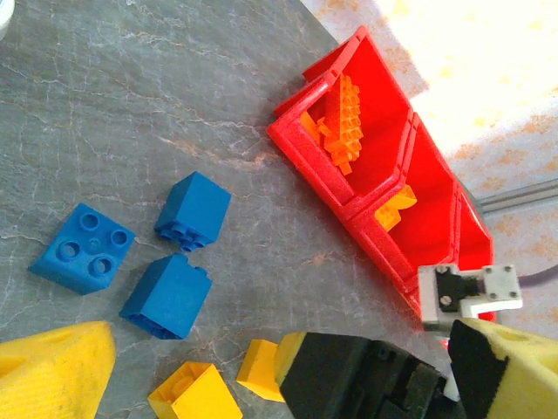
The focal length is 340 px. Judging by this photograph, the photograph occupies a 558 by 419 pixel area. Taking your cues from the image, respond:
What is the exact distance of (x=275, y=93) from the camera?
36.6 centimetres

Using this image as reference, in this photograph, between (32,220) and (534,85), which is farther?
(534,85)

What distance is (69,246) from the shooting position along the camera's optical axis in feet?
0.531

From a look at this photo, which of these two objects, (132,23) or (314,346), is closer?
(314,346)

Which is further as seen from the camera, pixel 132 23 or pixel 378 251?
pixel 378 251

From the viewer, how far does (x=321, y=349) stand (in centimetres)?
18.9

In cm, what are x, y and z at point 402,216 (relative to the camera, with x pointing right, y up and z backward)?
(17.6, -0.8, -47.1)

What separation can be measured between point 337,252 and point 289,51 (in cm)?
24.3

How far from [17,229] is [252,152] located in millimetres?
190

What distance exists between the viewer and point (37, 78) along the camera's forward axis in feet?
0.673

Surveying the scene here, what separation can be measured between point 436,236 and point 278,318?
0.230 metres

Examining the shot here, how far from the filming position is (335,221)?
378mm

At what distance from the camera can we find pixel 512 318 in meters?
0.706

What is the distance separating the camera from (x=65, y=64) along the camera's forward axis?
219 mm

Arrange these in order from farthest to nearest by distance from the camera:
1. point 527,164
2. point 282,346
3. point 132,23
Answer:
point 527,164
point 132,23
point 282,346

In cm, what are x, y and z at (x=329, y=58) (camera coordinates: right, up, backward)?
(5.9, 16.5, -37.3)

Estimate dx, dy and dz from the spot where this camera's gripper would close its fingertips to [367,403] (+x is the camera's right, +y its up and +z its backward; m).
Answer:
(0.045, -0.062, -0.076)

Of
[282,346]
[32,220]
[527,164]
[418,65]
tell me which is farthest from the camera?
[527,164]

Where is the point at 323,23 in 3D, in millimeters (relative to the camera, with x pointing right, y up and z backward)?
(73, 281, -512)

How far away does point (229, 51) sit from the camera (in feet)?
1.089

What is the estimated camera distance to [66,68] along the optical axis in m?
0.219

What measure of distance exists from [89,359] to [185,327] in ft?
0.375

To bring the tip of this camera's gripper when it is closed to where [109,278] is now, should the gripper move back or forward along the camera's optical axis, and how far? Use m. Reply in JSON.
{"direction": "forward", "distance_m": 0.074}

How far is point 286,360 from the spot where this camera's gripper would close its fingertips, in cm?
11.8

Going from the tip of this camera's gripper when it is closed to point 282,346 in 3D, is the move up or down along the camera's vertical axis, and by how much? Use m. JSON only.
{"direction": "down", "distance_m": 0.051}

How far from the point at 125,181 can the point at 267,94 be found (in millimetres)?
187
